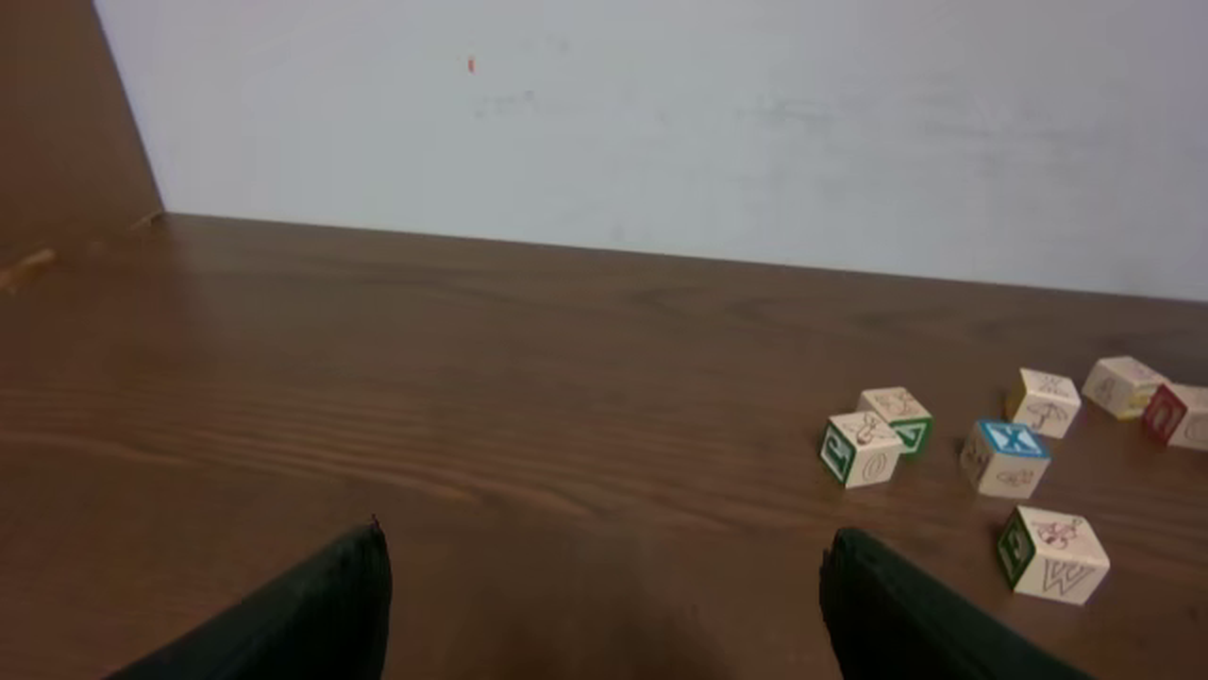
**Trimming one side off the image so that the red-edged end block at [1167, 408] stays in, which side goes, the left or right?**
Left.

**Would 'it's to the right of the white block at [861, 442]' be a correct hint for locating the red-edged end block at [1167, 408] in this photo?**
Yes.

